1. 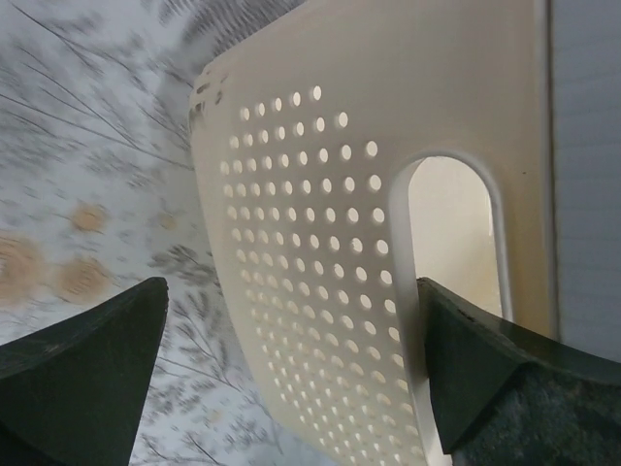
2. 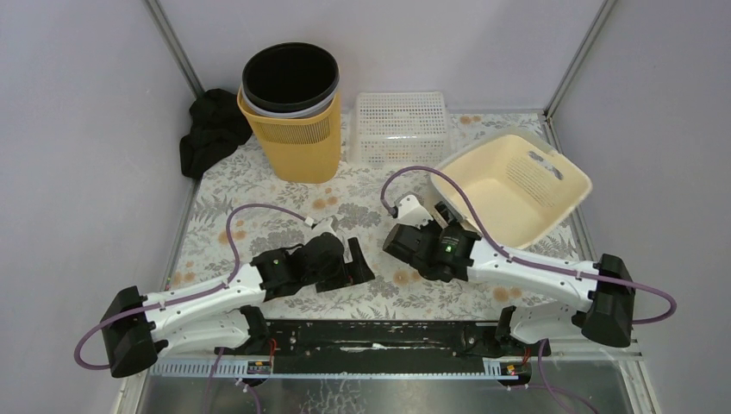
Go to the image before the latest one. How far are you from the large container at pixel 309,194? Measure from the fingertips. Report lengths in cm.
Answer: 3 centimeters.
